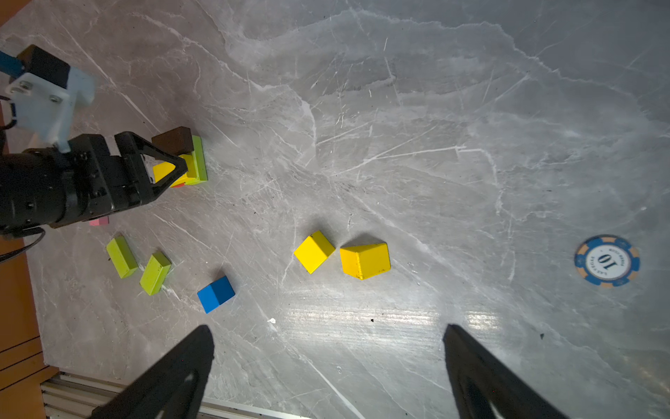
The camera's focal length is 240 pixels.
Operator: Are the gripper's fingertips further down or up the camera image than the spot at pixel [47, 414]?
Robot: The gripper's fingertips are further up in the camera image.
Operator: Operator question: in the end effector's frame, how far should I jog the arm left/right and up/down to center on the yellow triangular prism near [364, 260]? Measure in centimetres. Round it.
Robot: 4 centimetres to the right, 7 centimetres down.
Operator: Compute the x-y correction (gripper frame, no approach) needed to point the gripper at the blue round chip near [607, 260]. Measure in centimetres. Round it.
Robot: To center the blue round chip near [607, 260] on the tool axis, the gripper moves 24 centimetres to the right and 4 centimetres down.
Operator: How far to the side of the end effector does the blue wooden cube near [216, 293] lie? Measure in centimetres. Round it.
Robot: 15 centimetres to the left.
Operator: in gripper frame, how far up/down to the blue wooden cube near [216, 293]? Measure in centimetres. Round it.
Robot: The gripper's vertical error to the blue wooden cube near [216, 293], expressed in its own frame, is 15 centimetres down.
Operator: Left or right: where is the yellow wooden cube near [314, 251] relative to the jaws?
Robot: Left.
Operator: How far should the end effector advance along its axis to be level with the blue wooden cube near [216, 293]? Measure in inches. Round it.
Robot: Approx. 7 inches.
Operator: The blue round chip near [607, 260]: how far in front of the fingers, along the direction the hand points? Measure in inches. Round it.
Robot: Approx. 4 inches.
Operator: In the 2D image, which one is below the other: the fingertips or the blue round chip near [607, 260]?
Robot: In the 2D image, the fingertips are below the blue round chip near [607, 260].
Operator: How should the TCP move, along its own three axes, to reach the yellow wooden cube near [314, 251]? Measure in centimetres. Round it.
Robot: 1 centimetre to the left, 7 centimetres down, 15 centimetres forward.
